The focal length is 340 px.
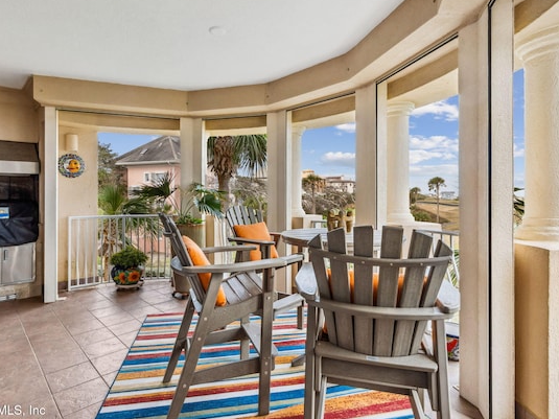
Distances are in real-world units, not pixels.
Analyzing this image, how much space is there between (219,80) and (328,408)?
356 centimetres

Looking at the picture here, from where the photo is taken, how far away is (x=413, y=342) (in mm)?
1418

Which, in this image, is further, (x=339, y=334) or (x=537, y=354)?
(x=537, y=354)

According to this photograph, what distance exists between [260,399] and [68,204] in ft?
14.8

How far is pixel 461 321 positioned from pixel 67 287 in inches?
188

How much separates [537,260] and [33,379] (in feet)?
10.1

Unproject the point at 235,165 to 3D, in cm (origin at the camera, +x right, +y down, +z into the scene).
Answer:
(-93, -93, 702)

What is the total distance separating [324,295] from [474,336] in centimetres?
115

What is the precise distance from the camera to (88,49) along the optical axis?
3.07 metres

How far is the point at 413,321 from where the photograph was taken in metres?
1.37

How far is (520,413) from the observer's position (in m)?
1.85

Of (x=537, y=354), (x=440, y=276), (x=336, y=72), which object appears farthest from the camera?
(x=336, y=72)

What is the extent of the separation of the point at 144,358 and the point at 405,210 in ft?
10.2

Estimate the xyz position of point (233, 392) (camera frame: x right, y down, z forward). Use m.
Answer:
(-0.29, 1.14, 2.09)

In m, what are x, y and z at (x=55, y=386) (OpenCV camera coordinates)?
(-1.44, 1.14, 2.11)

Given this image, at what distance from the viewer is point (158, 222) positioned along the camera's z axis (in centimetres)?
540

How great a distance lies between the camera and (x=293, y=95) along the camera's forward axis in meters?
3.86

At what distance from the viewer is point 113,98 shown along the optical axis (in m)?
4.04

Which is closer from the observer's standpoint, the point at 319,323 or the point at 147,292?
the point at 319,323

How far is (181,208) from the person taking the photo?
4.59 metres

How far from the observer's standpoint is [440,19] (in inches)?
84.0

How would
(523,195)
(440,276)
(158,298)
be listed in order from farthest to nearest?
(158,298)
(523,195)
(440,276)

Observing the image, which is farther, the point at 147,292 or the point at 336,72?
the point at 147,292
